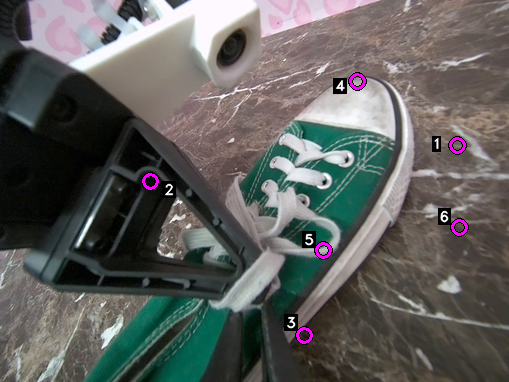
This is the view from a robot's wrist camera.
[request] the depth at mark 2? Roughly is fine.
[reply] Its depth is about 86 millimetres.
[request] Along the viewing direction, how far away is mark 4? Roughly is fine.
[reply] Maybe 151 millimetres.
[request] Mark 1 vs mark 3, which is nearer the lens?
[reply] The closer one is mark 3.
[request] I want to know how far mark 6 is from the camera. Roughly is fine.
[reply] 111 millimetres from the camera.
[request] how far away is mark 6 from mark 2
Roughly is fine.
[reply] approx 151 millimetres
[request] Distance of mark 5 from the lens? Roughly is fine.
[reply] Somewhere near 105 millimetres.
